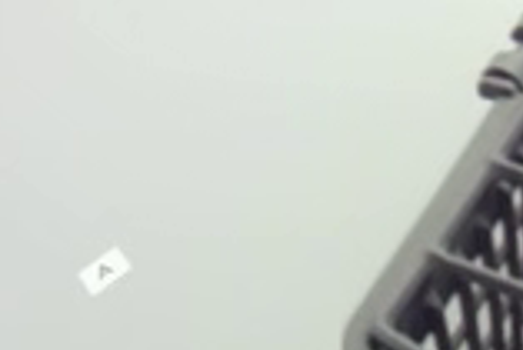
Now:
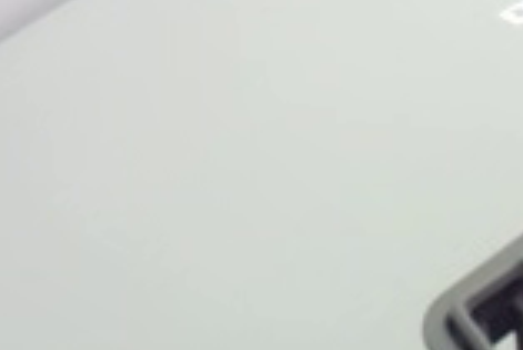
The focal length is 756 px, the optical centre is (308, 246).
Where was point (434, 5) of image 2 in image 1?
out of view
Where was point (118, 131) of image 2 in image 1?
[8, 62]
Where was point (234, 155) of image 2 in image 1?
[101, 66]
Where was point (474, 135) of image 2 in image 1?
[299, 28]
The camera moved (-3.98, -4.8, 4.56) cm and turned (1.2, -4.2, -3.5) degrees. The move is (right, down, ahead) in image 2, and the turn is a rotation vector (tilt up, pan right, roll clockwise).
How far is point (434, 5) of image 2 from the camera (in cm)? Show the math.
Same point in image 1: out of view, so can't triangulate
Depth ≈ 36.0 cm
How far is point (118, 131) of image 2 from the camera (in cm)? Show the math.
Same point in image 1: (8, 62)
Lens distortion: too large to triangulate
Depth ≈ 36.0 cm
